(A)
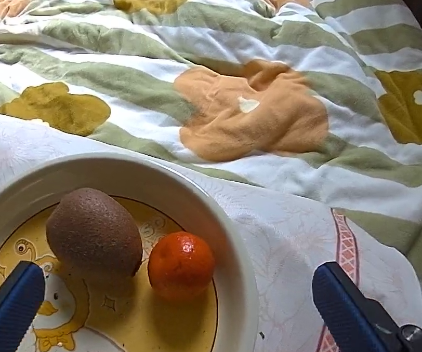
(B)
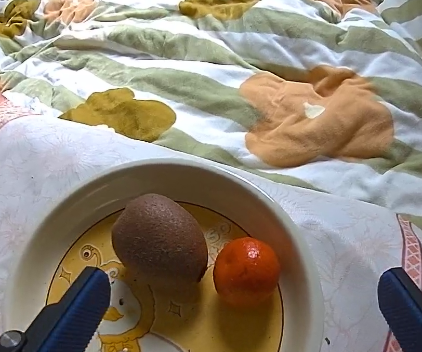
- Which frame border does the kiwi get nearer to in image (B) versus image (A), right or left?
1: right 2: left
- 1
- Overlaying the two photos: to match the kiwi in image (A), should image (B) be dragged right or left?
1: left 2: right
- 1
